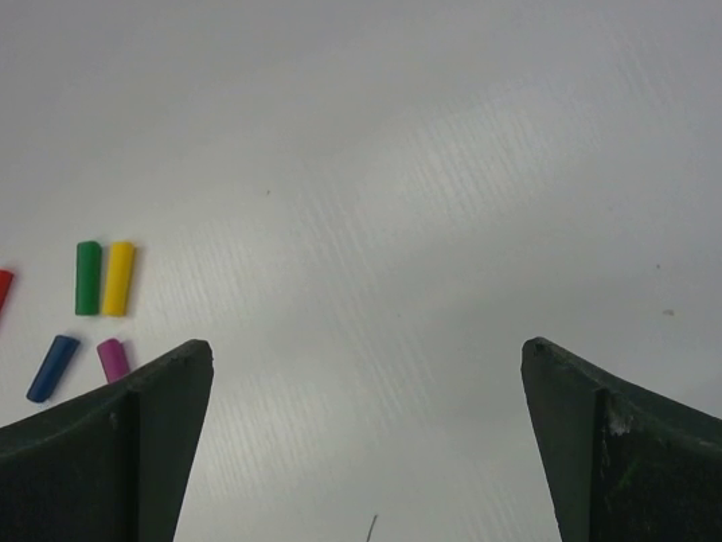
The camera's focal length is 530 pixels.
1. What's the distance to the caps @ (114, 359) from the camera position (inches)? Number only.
11.2
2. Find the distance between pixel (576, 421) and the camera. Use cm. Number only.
10.9
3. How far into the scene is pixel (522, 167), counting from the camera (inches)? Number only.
9.8
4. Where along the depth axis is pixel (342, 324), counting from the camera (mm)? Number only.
261
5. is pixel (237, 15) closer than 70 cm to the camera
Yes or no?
yes
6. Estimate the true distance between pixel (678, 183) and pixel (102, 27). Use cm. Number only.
33.0
